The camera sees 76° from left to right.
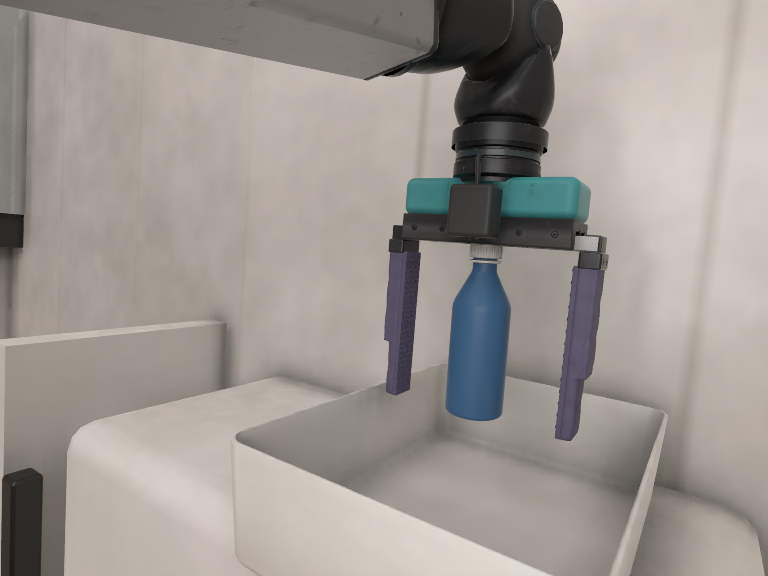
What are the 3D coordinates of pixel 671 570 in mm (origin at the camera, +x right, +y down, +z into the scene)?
(195, 191, 335)

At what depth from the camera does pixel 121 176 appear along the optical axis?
0.956 meters

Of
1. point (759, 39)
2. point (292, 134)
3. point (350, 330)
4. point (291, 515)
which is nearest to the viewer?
point (291, 515)

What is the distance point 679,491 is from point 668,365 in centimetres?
11.6

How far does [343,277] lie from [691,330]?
40.0 centimetres

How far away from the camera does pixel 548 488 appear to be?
432 mm

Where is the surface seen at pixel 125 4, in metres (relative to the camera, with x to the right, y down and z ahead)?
(-0.115, -0.126, 0.219)

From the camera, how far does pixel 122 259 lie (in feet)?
3.154

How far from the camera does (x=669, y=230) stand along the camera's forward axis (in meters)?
0.454

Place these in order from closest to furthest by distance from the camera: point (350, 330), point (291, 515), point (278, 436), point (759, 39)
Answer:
point (291, 515) → point (278, 436) → point (759, 39) → point (350, 330)

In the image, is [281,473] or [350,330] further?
[350,330]

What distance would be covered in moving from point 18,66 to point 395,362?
1.270m

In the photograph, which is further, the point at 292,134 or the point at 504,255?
the point at 292,134

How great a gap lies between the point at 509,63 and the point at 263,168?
48.4 centimetres

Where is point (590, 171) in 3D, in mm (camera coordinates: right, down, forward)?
(204, -115, 490)

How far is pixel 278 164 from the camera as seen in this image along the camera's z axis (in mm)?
724

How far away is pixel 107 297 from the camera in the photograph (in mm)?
996

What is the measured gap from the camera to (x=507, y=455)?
0.497 m

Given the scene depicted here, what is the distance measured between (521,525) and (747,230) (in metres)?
0.312

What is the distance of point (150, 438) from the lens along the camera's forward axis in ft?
1.572

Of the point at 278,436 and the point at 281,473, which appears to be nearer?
the point at 281,473

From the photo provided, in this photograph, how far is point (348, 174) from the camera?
654mm

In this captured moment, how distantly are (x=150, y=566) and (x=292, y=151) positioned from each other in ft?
1.718
